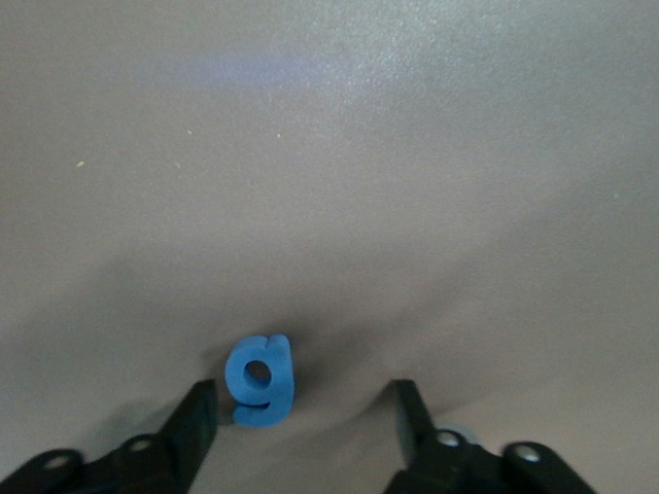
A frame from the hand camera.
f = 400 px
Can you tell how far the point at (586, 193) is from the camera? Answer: 0.137 meters
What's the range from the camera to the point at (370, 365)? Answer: 0.149 meters
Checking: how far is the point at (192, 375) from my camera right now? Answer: 0.150 meters
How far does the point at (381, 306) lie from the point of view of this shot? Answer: 0.145 meters
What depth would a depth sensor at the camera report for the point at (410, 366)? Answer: 0.149 meters
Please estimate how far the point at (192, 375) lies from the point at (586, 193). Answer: 0.157 meters
